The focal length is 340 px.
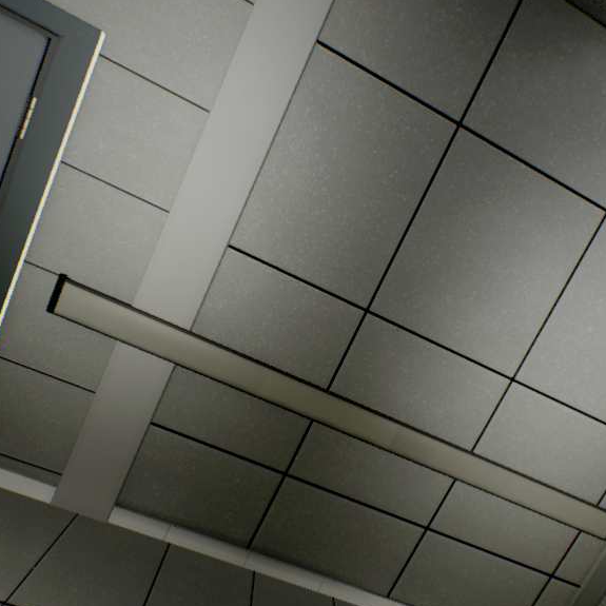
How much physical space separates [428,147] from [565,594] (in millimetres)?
2844

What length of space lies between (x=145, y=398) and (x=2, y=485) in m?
0.86

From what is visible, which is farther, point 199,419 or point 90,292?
point 199,419

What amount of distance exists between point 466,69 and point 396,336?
1.32 meters

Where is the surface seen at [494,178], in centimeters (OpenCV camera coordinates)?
(96, -62, 168)

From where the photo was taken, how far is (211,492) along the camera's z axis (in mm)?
1818

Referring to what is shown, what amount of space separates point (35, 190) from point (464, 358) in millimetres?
2229

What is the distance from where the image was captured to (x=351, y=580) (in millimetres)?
1930

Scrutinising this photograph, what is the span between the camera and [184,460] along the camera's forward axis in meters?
1.79

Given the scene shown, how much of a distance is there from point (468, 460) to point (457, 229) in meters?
1.25

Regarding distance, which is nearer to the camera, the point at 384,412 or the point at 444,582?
the point at 384,412

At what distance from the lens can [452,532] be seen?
1.92 m

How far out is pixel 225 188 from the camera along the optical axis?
1.60 m

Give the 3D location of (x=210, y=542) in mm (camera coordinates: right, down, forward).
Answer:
(-512, 1328, 1833)

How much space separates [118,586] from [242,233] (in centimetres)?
173

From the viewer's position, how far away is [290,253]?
1.68m

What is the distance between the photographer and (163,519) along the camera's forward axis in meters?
1.82

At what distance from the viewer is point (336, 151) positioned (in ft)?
5.36

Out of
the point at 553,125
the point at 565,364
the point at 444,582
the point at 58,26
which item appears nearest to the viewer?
the point at 58,26

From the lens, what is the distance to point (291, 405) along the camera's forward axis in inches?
67.7

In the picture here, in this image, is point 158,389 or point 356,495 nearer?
point 158,389

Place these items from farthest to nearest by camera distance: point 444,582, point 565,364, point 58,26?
1. point 444,582
2. point 565,364
3. point 58,26

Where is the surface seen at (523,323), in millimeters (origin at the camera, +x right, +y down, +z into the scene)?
(1192, 111, 1784)
